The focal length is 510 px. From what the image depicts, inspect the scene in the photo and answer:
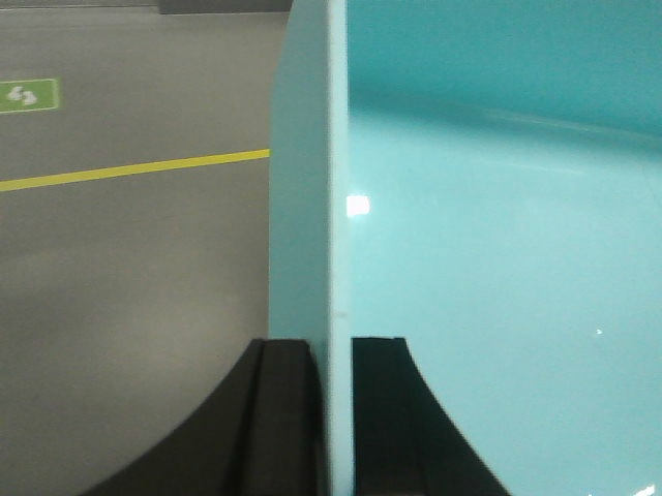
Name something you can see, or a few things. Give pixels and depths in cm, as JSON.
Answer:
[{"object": "blue bin", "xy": [498, 259], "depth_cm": 23.3}]

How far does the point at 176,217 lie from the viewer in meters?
1.64

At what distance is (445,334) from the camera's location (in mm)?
218

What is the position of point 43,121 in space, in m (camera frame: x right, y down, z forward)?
(-0.949, -0.359, 1.777)

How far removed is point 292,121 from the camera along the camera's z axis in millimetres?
195

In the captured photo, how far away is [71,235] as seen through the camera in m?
1.53

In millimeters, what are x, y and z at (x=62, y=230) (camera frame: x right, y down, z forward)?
(-763, 17, 1530)

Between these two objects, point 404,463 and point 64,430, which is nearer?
point 404,463

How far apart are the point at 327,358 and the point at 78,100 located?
202.7 centimetres

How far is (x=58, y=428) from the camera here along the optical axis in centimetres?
121.4

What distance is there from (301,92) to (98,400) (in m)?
1.31

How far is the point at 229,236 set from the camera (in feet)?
5.42

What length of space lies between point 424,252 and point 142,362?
1.30 meters

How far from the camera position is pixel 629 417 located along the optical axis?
0.23m

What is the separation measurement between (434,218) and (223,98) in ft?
6.30

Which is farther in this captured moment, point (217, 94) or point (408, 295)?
point (217, 94)

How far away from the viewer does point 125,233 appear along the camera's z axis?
156.7 centimetres

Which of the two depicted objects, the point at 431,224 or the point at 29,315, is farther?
the point at 29,315
